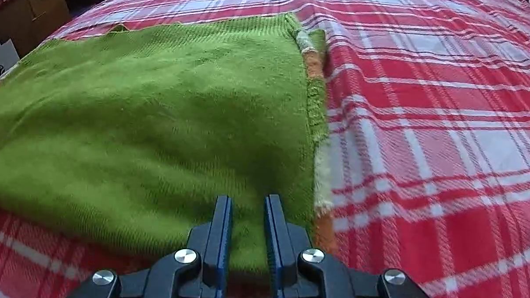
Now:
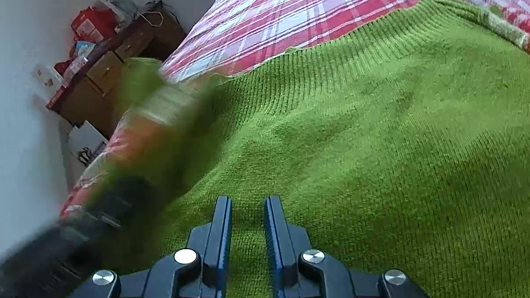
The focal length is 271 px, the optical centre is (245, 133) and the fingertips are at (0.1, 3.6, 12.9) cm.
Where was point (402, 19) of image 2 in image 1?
[253, 23]
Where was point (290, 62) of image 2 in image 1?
[166, 30]
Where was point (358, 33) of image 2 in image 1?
[220, 24]
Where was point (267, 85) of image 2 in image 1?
[145, 40]
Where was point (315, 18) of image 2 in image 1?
[212, 8]
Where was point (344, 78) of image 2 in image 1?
[187, 45]
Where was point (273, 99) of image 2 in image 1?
[142, 49]
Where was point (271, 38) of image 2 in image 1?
[174, 12]
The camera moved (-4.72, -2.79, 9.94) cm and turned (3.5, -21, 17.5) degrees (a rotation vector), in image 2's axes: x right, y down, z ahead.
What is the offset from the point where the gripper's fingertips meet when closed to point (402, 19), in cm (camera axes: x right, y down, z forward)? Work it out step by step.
In image 1: (253, 23)
Lens distortion: too large to triangulate
Depth by eye ~ 16.9 cm
Right of the camera ~ 12.1 cm
Down from the camera ~ -8.8 cm
From the fingertips = (right, down, depth) - fingertips = (12.1, -8.8, 16.9) - (0.1, 3.6, 12.9) = (12.0, -12.4, 4.0) cm
Would closing now pinch that exact spot? no
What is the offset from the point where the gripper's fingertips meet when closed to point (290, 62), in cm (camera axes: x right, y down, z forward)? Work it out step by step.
In image 1: (166, 30)
Lens distortion: too large to triangulate
Depth by eye ~ 21.9 cm
Right of the camera ~ 3.8 cm
Down from the camera ~ -5.9 cm
From the fingertips = (right, down, depth) - fingertips = (3.8, -5.9, 21.9) - (0.1, 3.6, 12.9) = (3.7, -9.5, 9.0) cm
Would closing now pinch that exact spot? no
